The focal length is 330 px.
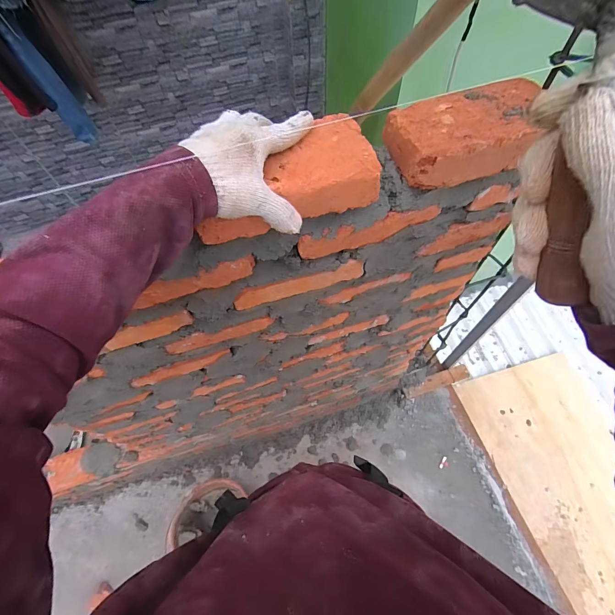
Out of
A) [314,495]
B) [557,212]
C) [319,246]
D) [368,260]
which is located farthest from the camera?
[368,260]

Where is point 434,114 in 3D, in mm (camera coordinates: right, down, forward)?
(149, -227, 389)

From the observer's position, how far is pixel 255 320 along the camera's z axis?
52.4 cm

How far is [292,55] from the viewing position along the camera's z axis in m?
1.44

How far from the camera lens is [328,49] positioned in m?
1.46

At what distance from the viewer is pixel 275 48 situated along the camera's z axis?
148.1 cm

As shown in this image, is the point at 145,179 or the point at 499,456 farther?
the point at 499,456

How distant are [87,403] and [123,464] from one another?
621mm

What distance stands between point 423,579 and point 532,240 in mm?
217

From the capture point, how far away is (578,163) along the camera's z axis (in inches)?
6.14

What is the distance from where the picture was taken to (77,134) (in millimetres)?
1113

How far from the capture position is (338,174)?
336mm

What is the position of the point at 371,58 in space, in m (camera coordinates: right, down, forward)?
(0.199, -0.776, 1.028)

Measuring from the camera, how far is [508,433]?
2.13 metres

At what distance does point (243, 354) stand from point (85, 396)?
26.0 centimetres

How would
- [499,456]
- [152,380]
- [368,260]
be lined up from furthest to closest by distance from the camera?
1. [499,456]
2. [152,380]
3. [368,260]

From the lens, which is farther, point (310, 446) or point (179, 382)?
point (310, 446)

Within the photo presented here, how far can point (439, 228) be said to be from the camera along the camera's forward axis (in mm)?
470

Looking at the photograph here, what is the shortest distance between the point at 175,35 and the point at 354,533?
1.75 metres

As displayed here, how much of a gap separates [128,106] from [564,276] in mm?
1839

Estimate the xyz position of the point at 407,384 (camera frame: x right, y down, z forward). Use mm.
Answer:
(410, 316, 1351)

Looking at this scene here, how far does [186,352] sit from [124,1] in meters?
1.43

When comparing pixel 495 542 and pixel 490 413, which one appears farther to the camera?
pixel 490 413
